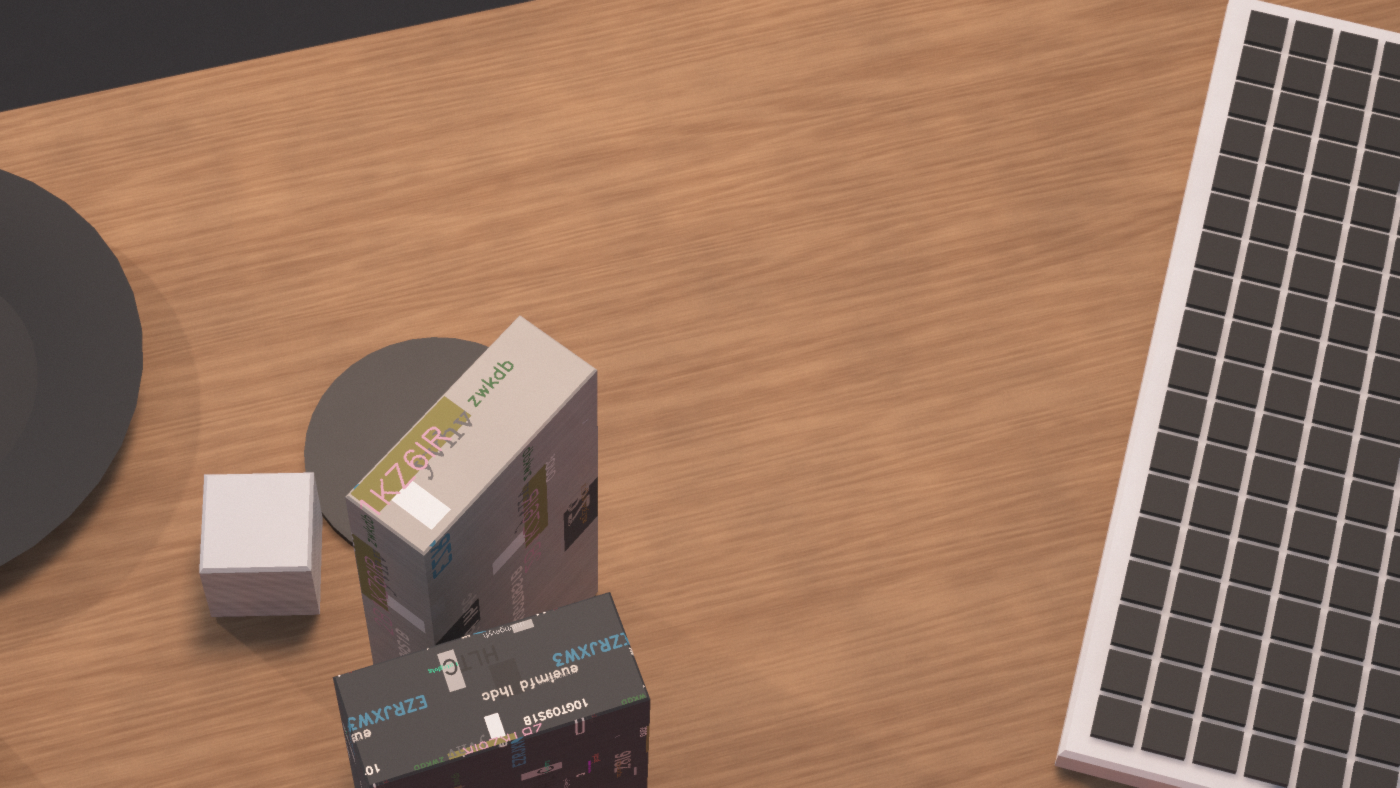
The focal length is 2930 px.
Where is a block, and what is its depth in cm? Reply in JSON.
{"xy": [261, 544], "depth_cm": 106.6}
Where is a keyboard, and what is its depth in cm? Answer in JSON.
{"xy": [1264, 442], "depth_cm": 112.5}
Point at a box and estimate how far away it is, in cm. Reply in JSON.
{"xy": [483, 501], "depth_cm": 93.8}
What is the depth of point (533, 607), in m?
1.048
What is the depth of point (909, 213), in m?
1.192
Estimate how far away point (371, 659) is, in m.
1.089
